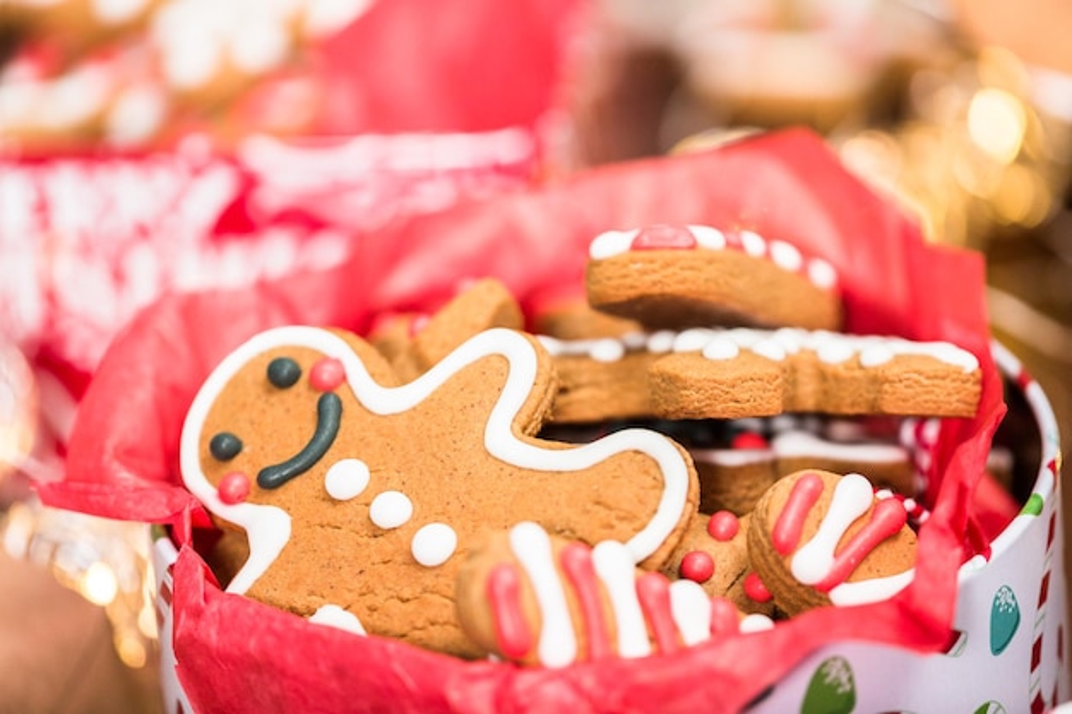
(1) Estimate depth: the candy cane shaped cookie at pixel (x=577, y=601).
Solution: 283 mm.
